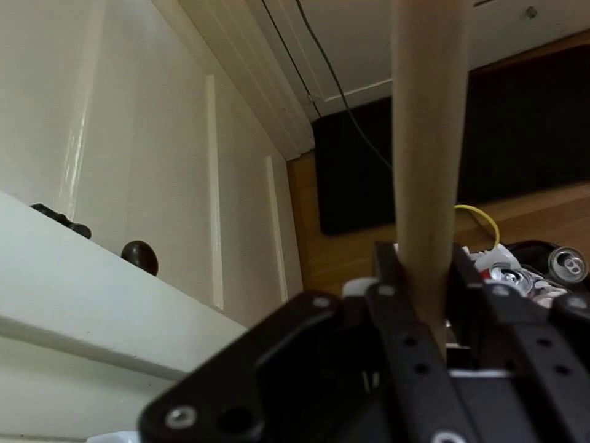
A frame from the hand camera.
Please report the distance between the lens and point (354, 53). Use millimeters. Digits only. 1451
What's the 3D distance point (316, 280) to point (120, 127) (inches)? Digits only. 32.4
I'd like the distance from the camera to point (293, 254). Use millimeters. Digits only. 1431
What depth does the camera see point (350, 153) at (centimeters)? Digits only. 157.0
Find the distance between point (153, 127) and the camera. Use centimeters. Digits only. 84.5
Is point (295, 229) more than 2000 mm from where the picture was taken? no
